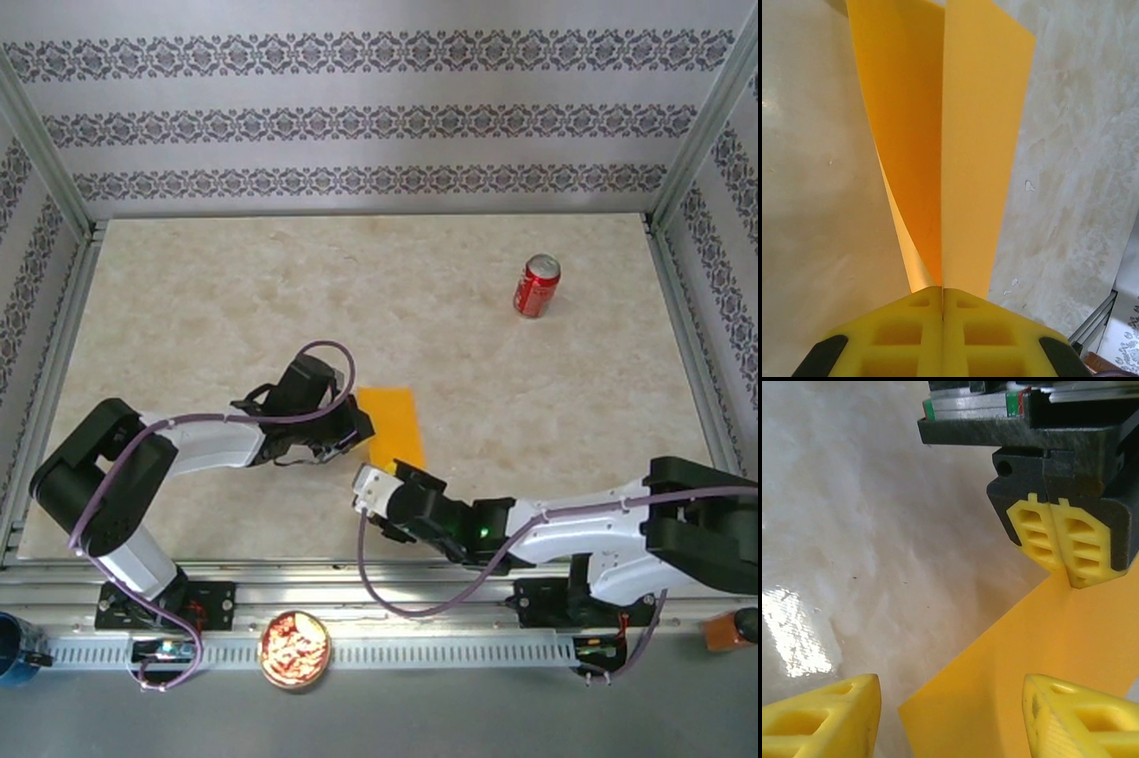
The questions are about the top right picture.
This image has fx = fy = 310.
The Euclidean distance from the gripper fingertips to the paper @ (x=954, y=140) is 6.5 cm.
